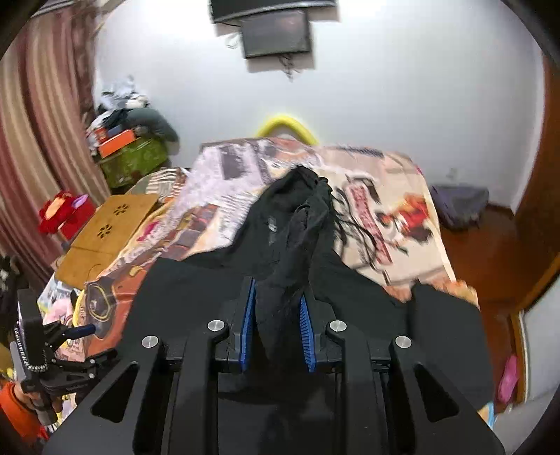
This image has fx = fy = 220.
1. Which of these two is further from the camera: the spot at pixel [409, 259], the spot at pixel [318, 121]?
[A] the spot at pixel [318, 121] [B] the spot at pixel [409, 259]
A
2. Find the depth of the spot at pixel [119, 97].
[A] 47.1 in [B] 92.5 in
A
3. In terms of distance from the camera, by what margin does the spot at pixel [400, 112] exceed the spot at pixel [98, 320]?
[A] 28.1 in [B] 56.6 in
A
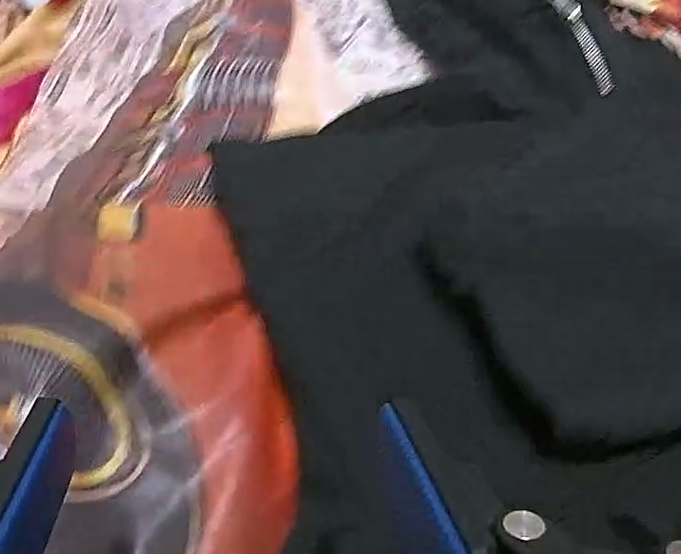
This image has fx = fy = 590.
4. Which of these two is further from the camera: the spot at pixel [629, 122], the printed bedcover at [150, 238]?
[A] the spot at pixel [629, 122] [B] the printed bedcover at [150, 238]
A
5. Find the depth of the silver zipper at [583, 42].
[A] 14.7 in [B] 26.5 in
A
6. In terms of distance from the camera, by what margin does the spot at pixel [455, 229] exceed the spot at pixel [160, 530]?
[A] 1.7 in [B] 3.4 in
B
